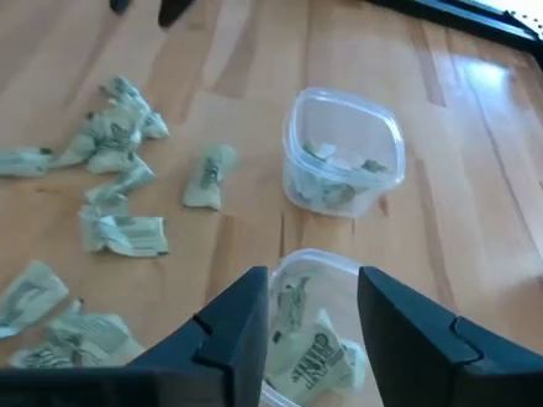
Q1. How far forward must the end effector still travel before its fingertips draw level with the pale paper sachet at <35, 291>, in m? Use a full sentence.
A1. In the pointing direction, the distance still to close between the jaws and the pale paper sachet at <35, 291> is 0.087 m.

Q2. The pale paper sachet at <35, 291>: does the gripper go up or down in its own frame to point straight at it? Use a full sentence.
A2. In the tool frame, the vertical direction toward the pale paper sachet at <35, 291> is down.

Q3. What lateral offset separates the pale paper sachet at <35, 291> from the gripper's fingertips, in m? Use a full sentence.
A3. The sideways correction needed to align the end effector with the pale paper sachet at <35, 291> is 0.142 m left.

